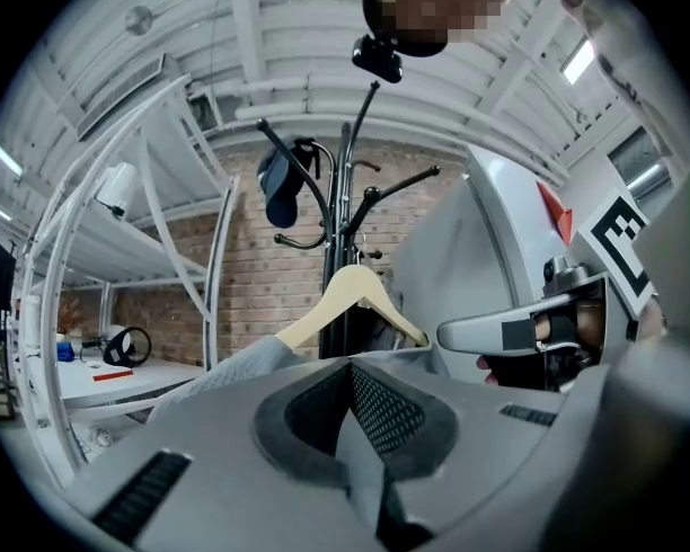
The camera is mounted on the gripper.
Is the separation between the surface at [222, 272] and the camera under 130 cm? Yes.
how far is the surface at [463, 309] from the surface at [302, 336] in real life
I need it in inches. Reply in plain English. Measured in 3D, the distance from the surface at [302, 336] to the surface at [463, 309] is 13.9 in.
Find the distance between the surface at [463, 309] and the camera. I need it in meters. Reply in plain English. The range from the camera to the surface at [463, 309] is 0.332 m.
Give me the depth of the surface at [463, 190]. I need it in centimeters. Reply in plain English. The estimated depth of the surface at [463, 190] from the camera is 30.8 cm.
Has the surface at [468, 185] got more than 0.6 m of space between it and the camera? No.
